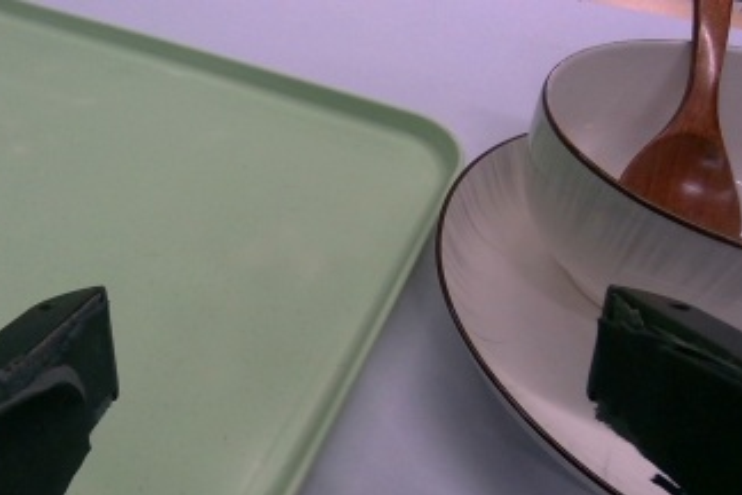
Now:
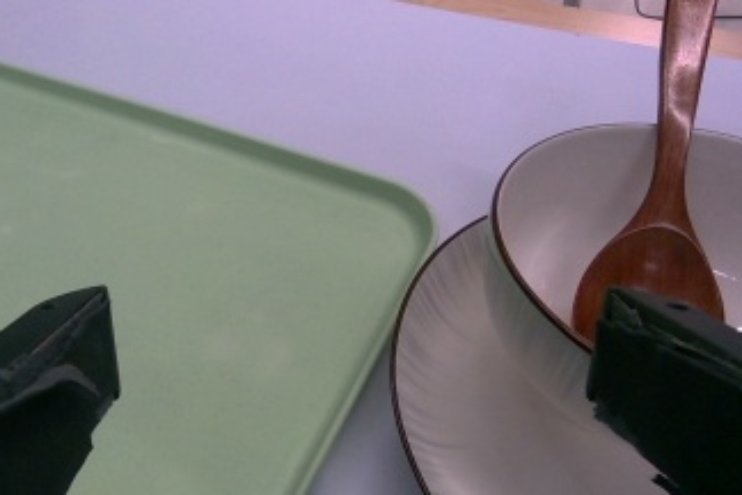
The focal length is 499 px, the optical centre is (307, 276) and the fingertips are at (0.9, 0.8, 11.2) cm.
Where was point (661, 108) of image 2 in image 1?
[695, 26]
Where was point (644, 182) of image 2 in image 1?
[679, 93]
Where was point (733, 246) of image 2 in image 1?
out of view
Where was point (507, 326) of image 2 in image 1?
[558, 210]
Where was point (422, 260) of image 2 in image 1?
[452, 179]
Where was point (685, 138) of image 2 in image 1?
[720, 52]
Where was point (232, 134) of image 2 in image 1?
[250, 67]
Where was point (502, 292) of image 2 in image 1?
[558, 177]
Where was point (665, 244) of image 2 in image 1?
[695, 150]
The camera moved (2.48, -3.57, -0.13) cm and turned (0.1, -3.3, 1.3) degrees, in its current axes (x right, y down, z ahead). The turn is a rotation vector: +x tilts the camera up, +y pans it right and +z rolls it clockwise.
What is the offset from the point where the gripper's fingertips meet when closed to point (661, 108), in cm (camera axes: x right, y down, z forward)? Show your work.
Same point in image 1: (695, 26)
Lens distortion: small
With the camera's turn undone = (695, 26) rotated by (-0.1, 3.3, -1.3) degrees = (737, 6)
Parallax in y = 6 - 108 = -102 px
Pixels from centre = 6 - 276 = -270 px
Depth = (focal length * move down - pixels from centre * move ahead) / parallax = (499 * (-3.57) - (-270) * (-0.13)) / (-102) = (-1781.43 - 35.1) / (-102) = -1816.53 / (-102) = 17.8 cm
Right of the camera ≈ 12.8 cm
Down from the camera ≈ -6.0 cm
Offset = (right, down, depth) - fingertips = (12.8, -6.0, 17.8) - (0.9, 0.8, 11.2) = (11.9, -6.8, 6.6) cm
Is that point where the fingertips would close? no
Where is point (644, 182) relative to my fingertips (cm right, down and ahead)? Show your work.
Same point in image 1: (679, 93)
Lens distortion: small
With the camera's turn undone = (679, 93) rotated by (-0.1, 3.3, -1.3) degrees = (721, 76)
Parallax in y = 76 - 182 = -106 px
Pixels from centre = 76 - 276 = -200 px
Depth = (focal length * move down - pixels from centre * move ahead) / parallax = (499 * (-3.57) - (-200) * (-0.13)) / (-106) = (-1781.43 - 26) / (-106) = -1807.43 / (-106) = 17.1 cm
Right of the camera ≈ 11.7 cm
Down from the camera ≈ -3.3 cm
Offset = (right, down, depth) - fingertips = (11.7, -3.3, 17.1) - (0.9, 0.8, 11.2) = (10.8, -4.1, 5.9) cm
Is that point where the fingertips would close? no
